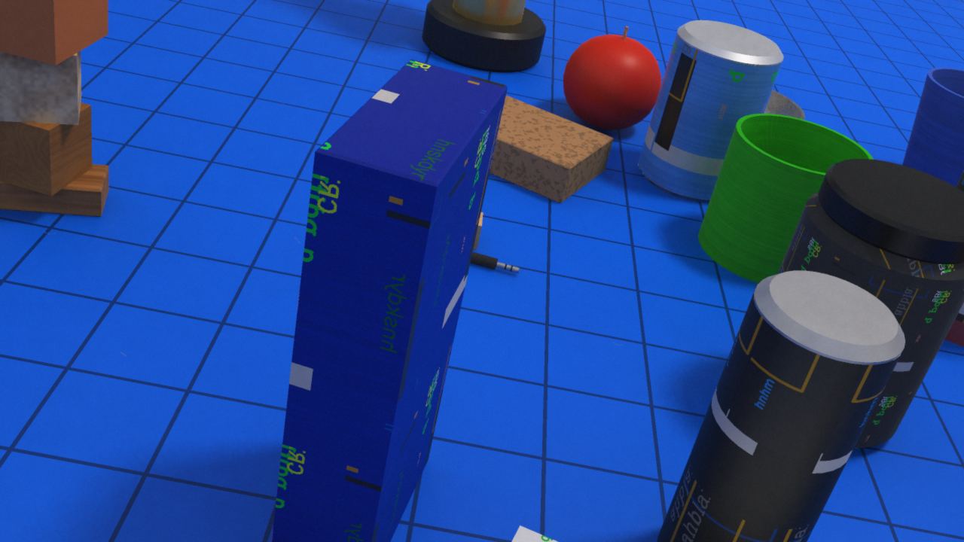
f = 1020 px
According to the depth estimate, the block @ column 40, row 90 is twenty inches from the camera.
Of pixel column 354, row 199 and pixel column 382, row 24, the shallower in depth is pixel column 354, row 199.
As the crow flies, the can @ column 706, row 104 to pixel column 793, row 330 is fifteen inches.
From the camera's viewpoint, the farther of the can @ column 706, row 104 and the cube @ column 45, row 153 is the can.
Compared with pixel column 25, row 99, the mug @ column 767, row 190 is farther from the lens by four inches.
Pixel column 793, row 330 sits thirteen inches from the camera.
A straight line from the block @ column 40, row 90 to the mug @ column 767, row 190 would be sixteen inches long.
